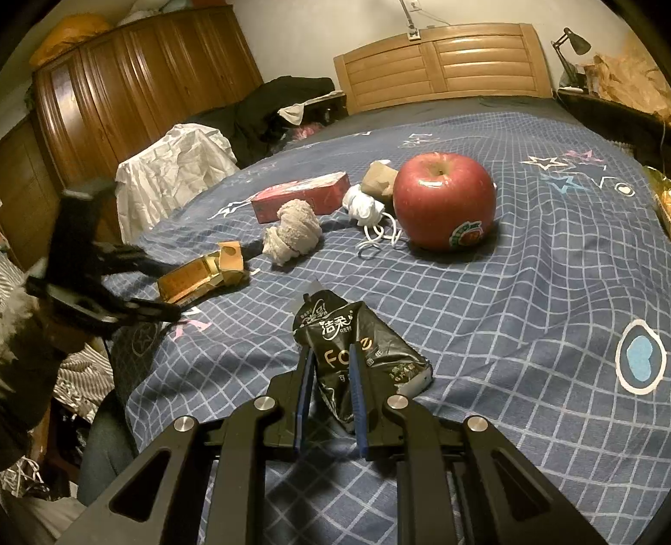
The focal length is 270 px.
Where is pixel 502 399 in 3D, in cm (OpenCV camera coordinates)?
(6.6, 4.9, 8.0)

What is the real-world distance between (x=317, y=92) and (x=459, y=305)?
2044mm

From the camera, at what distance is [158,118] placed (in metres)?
1.352

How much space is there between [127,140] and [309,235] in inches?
75.79

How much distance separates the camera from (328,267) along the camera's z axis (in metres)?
0.211

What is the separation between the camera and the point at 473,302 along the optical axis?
131 millimetres

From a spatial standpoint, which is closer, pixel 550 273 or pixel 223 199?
pixel 550 273

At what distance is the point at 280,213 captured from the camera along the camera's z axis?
0.237 m

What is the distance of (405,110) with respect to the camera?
1194 mm

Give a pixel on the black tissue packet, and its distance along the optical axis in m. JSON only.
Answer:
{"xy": [383, 345], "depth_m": 0.111}

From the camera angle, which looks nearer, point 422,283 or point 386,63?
point 422,283

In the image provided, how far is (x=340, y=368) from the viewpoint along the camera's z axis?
0.109 metres

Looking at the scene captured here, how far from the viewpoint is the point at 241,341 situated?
0.157 meters

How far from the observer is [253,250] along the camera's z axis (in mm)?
289

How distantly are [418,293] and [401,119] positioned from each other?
1.091m

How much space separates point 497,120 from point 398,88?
1248 mm

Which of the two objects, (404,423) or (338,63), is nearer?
(404,423)

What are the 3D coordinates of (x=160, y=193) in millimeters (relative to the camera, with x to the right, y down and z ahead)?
(-919, -430, 1134)

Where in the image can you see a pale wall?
(332, 30)

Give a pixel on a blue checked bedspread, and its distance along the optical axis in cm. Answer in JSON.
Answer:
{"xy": [525, 284], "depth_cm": 12.2}
